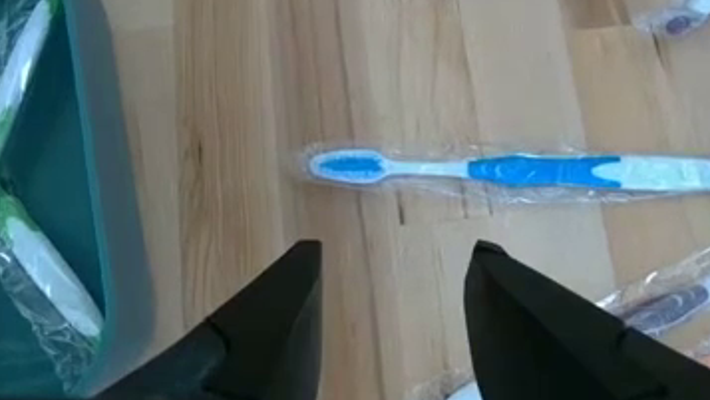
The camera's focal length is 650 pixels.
### At what distance from the camera does the surface at x=162, y=92 appear?
[A] 28.5 cm
[B] 46.3 cm
[A] 28.5 cm

### Measure how far the surface at x=333, y=6 and the surface at x=8, y=345 are from each other.
[A] 51.2 cm
[B] 19.9 cm
[C] 31.9 cm
[D] 12.4 cm
[B] 19.9 cm

### Estimate how far from the lens the surface at x=297, y=225 is.
[A] 6.3 cm
[B] 10.2 cm
[C] 16.7 cm
[D] 27.1 cm
[D] 27.1 cm

### what depth is the surface at x=333, y=6 at
[A] 29.1 cm
[B] 53.3 cm
[C] 15.9 cm
[A] 29.1 cm

